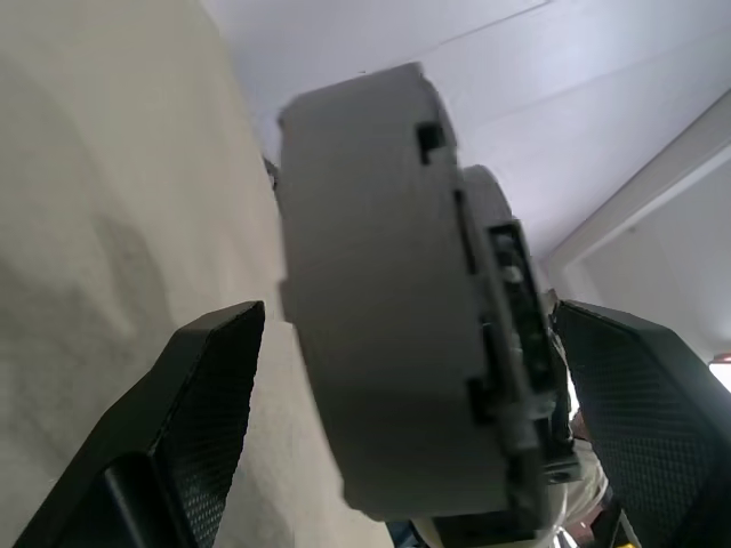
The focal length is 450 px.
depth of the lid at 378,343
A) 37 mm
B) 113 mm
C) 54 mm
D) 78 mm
D
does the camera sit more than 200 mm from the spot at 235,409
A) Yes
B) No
B
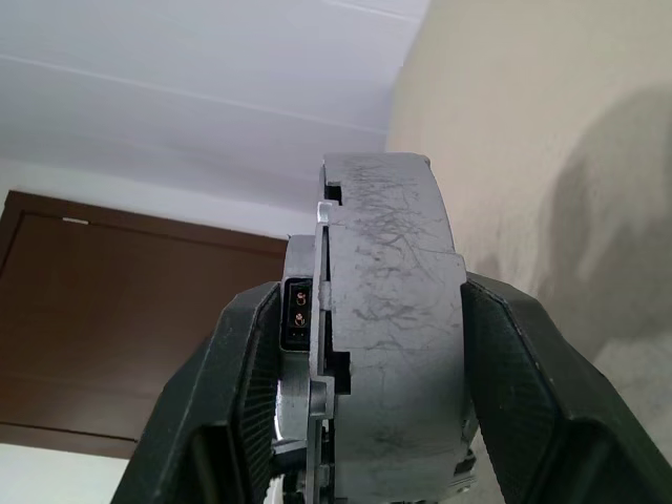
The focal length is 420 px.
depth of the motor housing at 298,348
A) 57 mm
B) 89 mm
B
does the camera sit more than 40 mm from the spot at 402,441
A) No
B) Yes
B
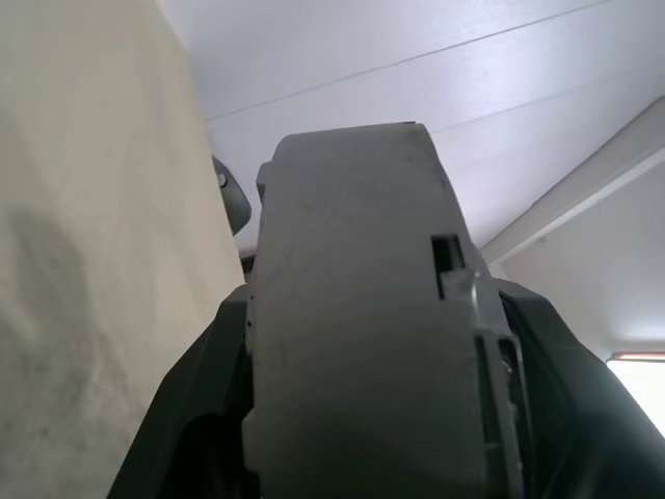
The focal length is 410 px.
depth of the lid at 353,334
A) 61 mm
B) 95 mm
A
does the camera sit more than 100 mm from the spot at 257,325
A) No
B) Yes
A
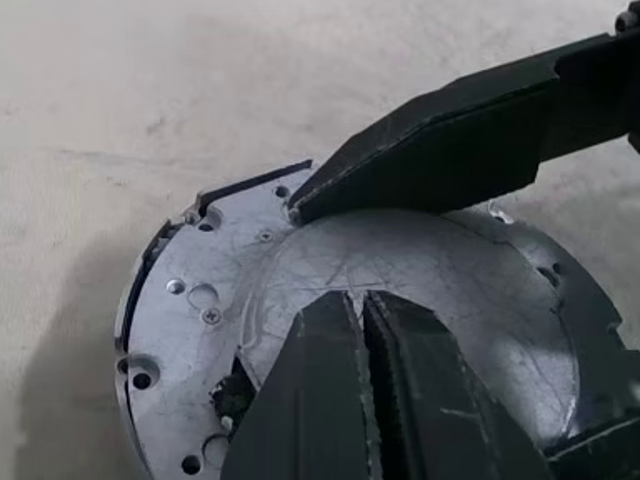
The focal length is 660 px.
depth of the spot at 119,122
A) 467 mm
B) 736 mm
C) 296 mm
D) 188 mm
D
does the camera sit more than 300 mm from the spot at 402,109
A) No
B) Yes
A
